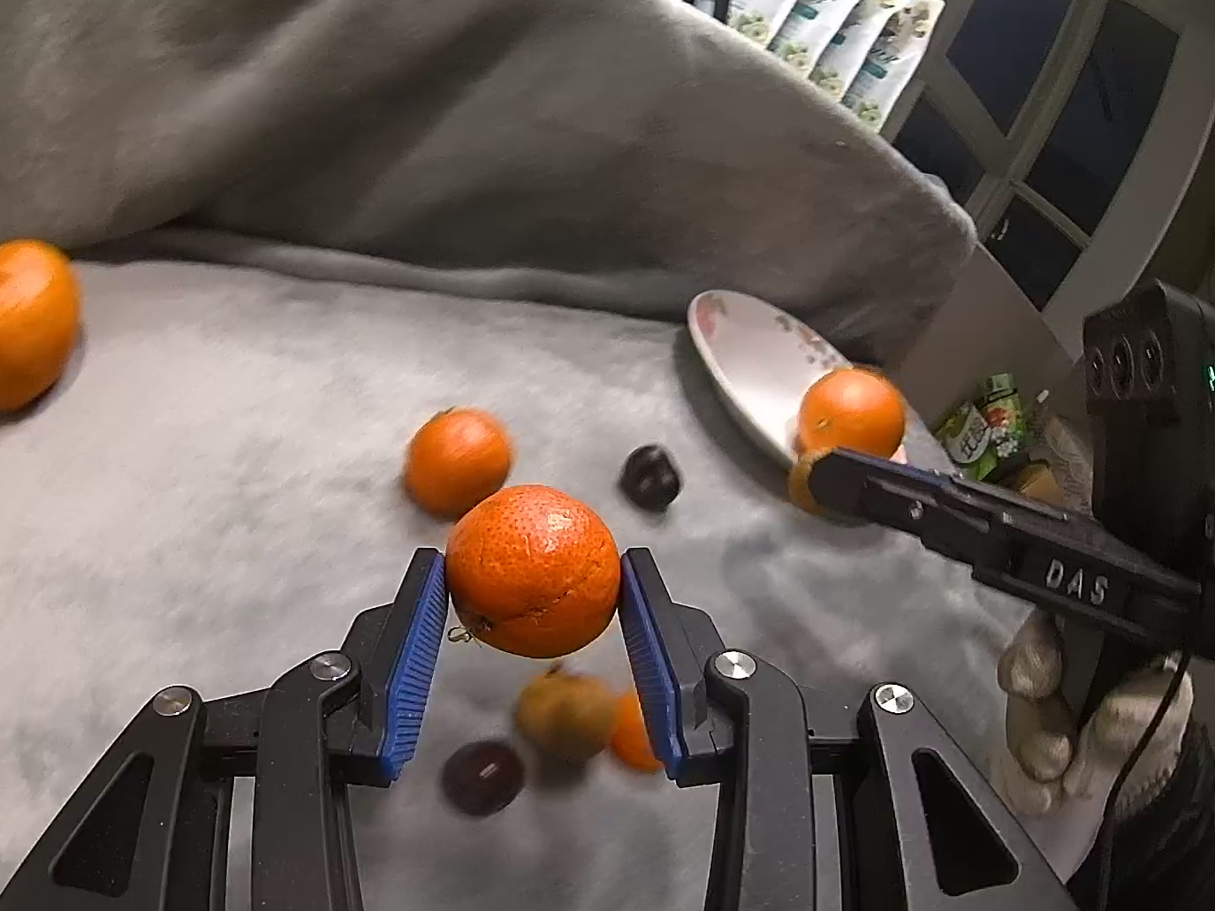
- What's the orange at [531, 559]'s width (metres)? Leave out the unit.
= 0.036
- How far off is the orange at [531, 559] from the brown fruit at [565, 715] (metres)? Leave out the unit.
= 0.061
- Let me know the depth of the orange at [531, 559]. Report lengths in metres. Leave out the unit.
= 0.104
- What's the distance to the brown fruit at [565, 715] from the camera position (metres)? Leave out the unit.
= 0.134
